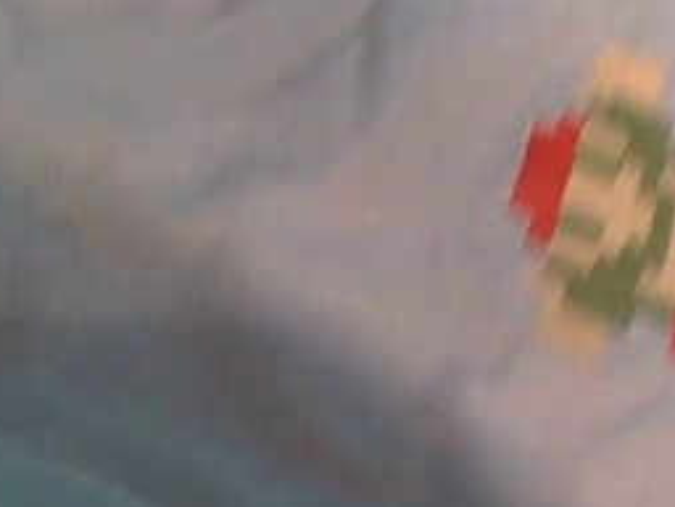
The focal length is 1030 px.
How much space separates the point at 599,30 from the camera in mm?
305

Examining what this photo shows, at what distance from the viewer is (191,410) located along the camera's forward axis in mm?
236

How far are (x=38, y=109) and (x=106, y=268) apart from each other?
40 mm

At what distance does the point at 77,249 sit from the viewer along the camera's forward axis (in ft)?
0.799

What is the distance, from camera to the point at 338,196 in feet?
0.870

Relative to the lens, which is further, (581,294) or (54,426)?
(581,294)

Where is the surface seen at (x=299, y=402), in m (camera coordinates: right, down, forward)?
(-0.009, 0.036, 0.245)

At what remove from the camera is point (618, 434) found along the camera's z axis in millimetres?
263

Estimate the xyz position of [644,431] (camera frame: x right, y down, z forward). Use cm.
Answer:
(8.2, 4.7, 26.5)

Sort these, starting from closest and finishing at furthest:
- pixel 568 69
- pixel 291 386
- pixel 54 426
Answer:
pixel 54 426, pixel 291 386, pixel 568 69

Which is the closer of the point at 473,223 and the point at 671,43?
the point at 473,223

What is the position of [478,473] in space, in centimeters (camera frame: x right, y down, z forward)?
(3.5, 5.5, 25.0)

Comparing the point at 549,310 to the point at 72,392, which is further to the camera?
the point at 549,310

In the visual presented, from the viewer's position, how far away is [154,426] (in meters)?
0.231

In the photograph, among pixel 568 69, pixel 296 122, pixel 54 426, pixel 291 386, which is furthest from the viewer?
pixel 568 69

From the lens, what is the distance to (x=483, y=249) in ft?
0.889

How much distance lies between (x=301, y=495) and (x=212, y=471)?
0.071ft

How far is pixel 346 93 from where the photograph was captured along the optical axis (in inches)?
10.84

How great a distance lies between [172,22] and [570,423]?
0.142 metres

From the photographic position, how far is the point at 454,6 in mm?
294

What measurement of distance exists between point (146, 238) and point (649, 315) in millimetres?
135

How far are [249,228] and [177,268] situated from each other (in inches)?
0.79

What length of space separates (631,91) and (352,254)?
10.4 centimetres
